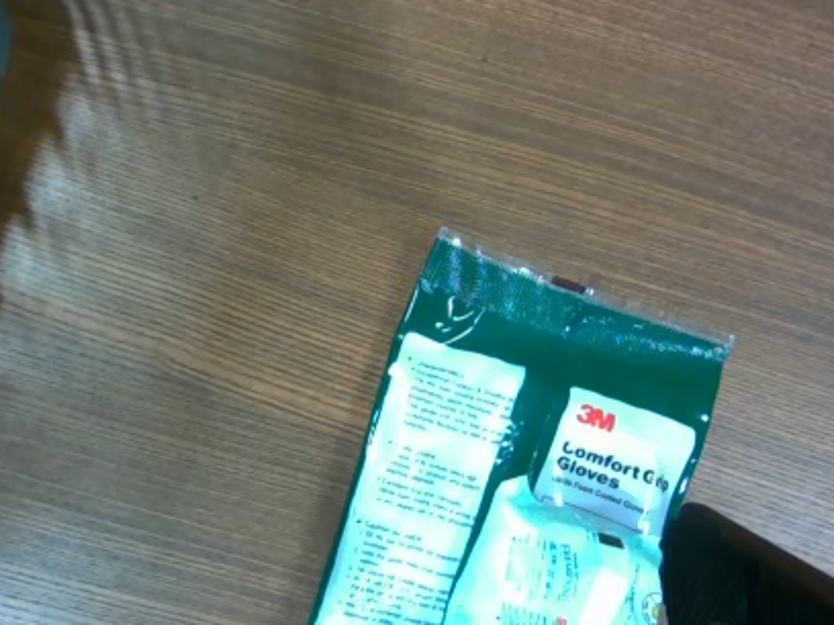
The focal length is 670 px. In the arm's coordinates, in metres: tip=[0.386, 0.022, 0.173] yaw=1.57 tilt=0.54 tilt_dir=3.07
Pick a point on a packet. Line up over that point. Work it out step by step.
Packet: pixel (542, 415)
Spot straight below the gripper: (299, 429)
Error right in the picture: about 0.100 m
Error up in the picture: about 0.007 m
Picture right, in the arm's axes = (cos(yaw), sin(yaw)) = (cos(1.57), sin(1.57)) = (0.001, 1.000)
Picture up, in the arm's axes = (-sin(yaw), cos(yaw)) = (-1.000, 0.001)
Move = error right * picture right + error up * picture up = 0.100 * (0.001, 1.000) + 0.007 * (-1.000, 0.001) = (-0.007, 0.100) m
New position = tip + move = (0.386, 0.022) + (-0.007, 0.100) = (0.379, 0.122) m
Length of the move = sqrt((-0.007)^2 + 0.100^2) = 0.100 m
Already lined up (within 0.02 m)? 0.100 >= 0.02, so no
